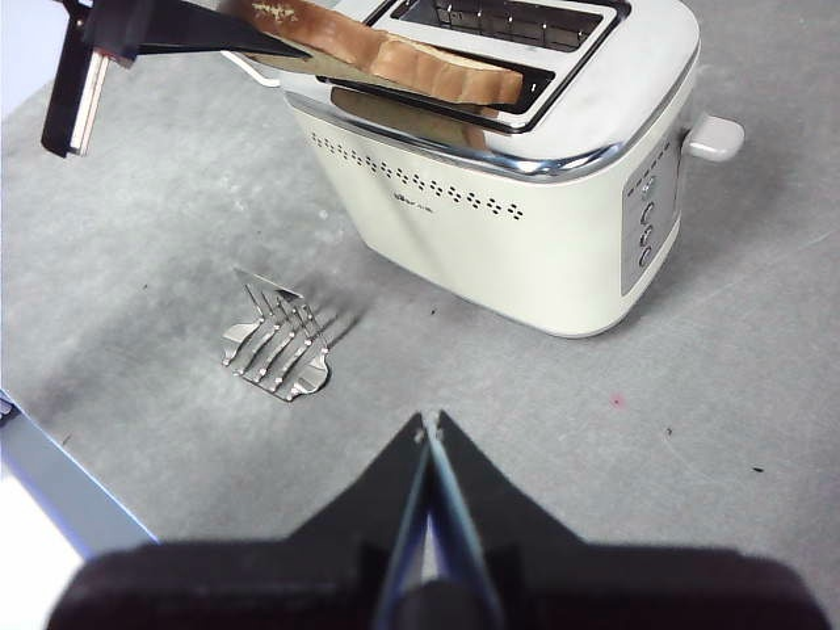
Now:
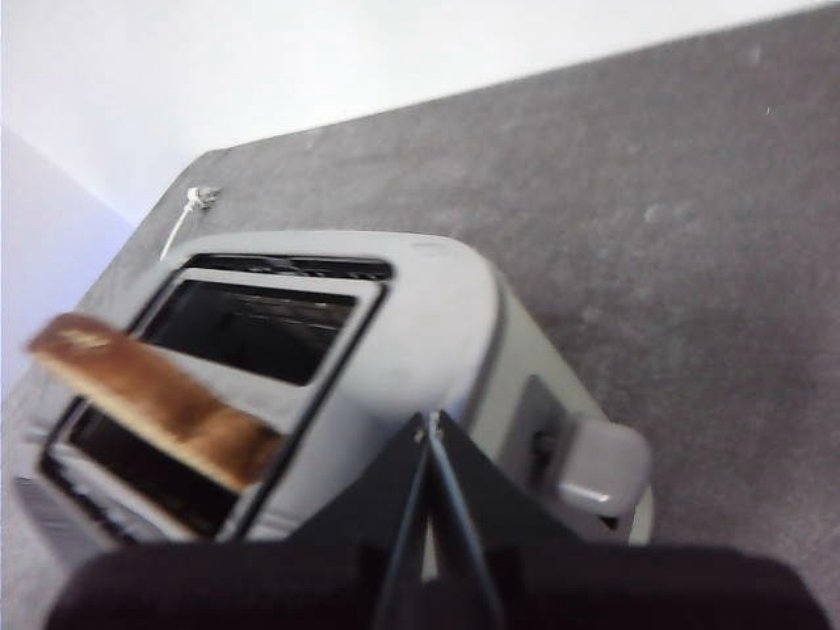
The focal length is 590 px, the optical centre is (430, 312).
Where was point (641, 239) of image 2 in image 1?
hidden
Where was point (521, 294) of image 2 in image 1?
hidden
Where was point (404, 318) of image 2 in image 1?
[640, 28]
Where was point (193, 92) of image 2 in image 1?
out of view
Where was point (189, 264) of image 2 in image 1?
out of view
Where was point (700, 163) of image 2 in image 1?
[743, 44]
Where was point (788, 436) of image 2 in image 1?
[762, 212]
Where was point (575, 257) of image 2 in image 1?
hidden
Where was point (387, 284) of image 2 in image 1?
[622, 10]
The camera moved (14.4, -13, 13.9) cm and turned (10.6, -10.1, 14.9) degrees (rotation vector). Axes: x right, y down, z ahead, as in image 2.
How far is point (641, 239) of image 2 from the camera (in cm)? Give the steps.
In image 1: hidden, so can't triangulate
Depth ~ 40.1 cm
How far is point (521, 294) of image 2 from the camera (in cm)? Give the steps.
In image 1: hidden, so can't triangulate
Depth ~ 43.1 cm
